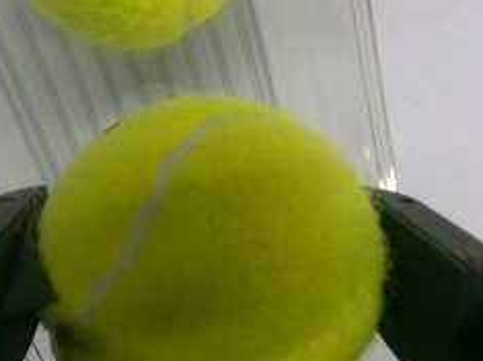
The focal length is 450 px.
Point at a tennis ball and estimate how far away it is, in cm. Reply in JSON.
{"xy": [212, 238], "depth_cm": 7.5}
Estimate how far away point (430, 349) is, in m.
0.083
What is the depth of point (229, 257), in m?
0.075
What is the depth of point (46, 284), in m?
0.085
